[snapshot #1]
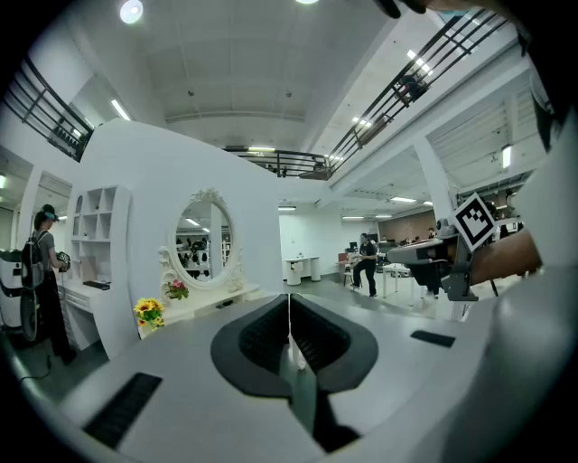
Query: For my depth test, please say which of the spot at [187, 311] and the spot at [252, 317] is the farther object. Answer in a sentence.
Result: Of the two, the spot at [187, 311] and the spot at [252, 317], the farther is the spot at [187, 311].
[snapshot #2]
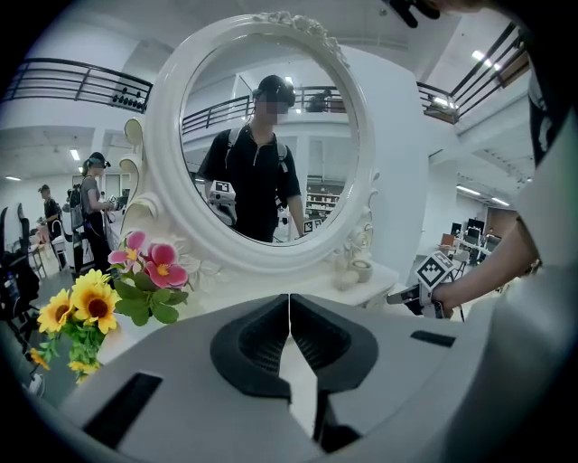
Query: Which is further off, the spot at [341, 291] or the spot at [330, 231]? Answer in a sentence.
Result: In this photo, of the spot at [341, 291] and the spot at [330, 231], the more distant one is the spot at [330, 231].
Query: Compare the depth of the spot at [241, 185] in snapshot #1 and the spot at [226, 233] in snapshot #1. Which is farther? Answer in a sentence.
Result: Between the spot at [241, 185] in snapshot #1 and the spot at [226, 233] in snapshot #1, the object deeper in the scene is the spot at [241, 185] in snapshot #1.
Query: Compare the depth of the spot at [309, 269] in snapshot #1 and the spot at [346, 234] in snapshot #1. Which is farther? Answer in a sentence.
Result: Given the spot at [309, 269] in snapshot #1 and the spot at [346, 234] in snapshot #1, the farther one from the lens is the spot at [346, 234] in snapshot #1.
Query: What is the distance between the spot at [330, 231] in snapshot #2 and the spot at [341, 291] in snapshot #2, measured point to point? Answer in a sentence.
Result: The vector from the spot at [330, 231] in snapshot #2 to the spot at [341, 291] in snapshot #2 has a length of 15 cm.
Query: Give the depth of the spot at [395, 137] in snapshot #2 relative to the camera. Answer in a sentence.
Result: The spot at [395, 137] in snapshot #2 has a depth from the camera of 51 cm.
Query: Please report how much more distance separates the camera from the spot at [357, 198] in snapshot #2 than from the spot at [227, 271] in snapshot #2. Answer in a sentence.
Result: Behind the spot at [227, 271] in snapshot #2, at a greater camera distance, sits the spot at [357, 198] in snapshot #2, by 13 cm.
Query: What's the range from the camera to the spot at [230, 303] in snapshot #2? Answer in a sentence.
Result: The z-distance from the camera to the spot at [230, 303] in snapshot #2 is 24 cm.
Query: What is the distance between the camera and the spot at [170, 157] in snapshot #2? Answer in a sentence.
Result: The distance between the lens and the spot at [170, 157] in snapshot #2 is 15 cm.
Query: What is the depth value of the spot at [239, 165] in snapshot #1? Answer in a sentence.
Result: The picture puts the spot at [239, 165] in snapshot #1 at a depth of 145 cm.
